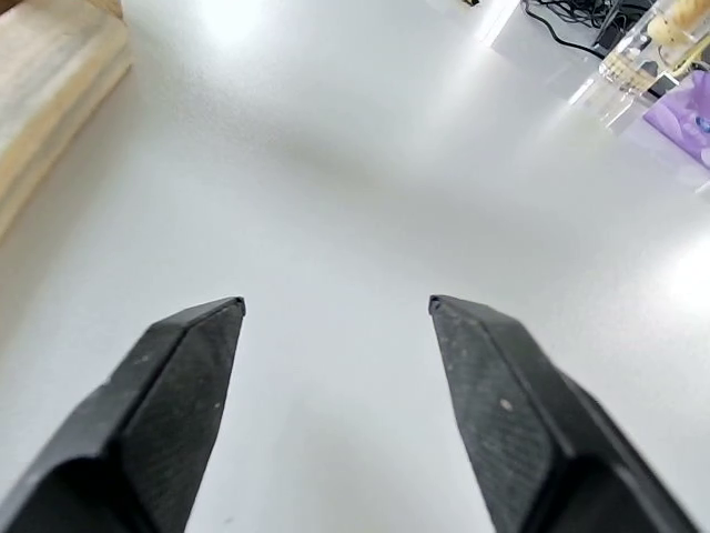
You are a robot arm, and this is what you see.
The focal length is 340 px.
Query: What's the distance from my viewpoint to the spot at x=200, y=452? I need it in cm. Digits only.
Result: 7.1
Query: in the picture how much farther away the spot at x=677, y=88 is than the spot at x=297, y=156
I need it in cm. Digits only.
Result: 25.2
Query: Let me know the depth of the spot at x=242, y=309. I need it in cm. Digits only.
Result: 9.8
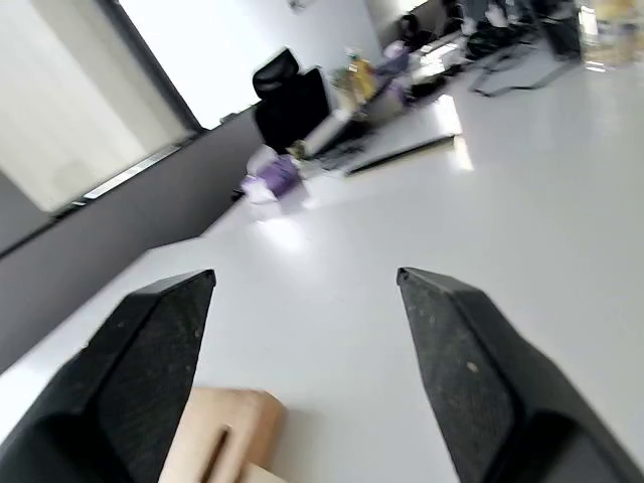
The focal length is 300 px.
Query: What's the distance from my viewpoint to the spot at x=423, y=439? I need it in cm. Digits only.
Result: 17.5
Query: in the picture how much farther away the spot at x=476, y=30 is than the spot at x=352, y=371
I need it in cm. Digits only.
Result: 59.6
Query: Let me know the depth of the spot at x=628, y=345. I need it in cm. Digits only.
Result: 16.2
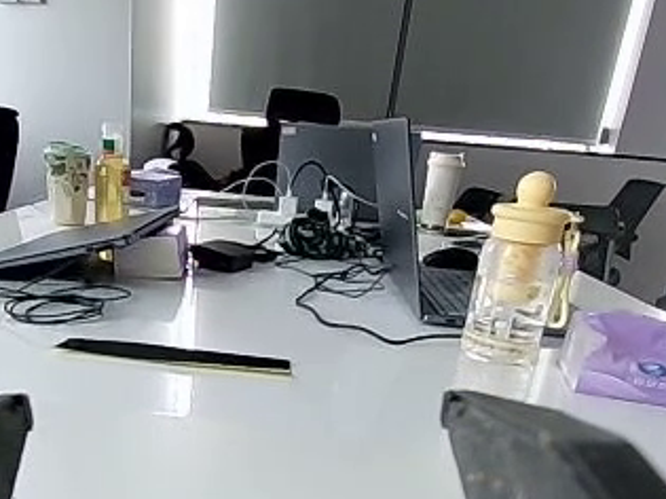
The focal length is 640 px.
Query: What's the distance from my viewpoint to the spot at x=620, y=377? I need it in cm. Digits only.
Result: 61.1
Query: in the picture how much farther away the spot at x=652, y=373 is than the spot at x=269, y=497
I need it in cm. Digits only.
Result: 24.8
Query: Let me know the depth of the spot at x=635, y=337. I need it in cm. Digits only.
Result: 63.0
